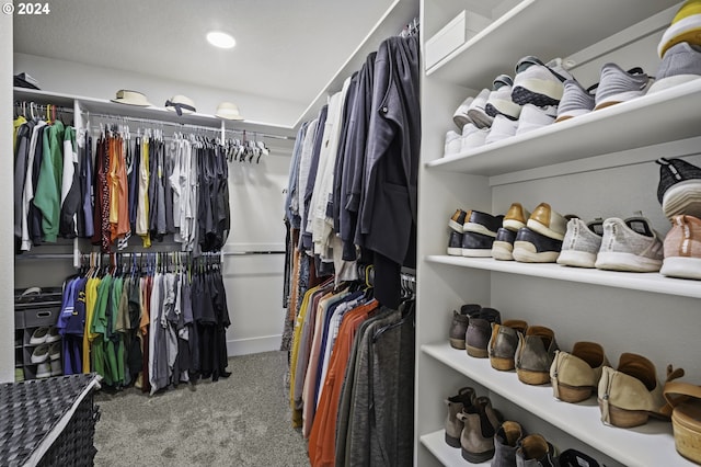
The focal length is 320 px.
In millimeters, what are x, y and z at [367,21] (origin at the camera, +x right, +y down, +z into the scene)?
(103, -1284, 1936)

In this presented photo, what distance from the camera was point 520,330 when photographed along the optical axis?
3.65 feet

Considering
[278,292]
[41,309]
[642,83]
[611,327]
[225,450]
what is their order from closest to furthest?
[642,83]
[611,327]
[225,450]
[41,309]
[278,292]

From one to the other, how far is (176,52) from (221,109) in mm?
477

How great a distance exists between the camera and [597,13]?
812 millimetres

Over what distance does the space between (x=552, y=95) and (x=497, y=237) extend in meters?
0.40

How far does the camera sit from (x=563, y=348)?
104 cm

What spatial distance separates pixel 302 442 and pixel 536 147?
1.78 meters

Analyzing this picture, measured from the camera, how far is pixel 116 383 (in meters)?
2.23

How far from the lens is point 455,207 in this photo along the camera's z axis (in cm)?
119

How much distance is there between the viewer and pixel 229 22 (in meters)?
1.92

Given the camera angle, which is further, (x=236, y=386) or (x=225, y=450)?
(x=236, y=386)

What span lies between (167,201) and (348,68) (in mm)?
1645

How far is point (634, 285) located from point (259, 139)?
2960mm

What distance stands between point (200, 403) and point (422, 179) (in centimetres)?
208

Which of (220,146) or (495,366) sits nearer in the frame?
(495,366)

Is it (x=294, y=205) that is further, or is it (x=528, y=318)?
(x=294, y=205)

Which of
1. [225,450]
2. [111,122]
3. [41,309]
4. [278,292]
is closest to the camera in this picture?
[225,450]

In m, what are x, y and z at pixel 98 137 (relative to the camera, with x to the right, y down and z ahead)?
(-1.92, -0.73, 2.43)

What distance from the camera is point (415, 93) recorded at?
1.12 meters

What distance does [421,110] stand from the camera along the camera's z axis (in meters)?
1.13

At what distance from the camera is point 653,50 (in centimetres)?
83

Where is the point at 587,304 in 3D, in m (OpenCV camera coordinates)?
(0.72, 0.21, 0.97)
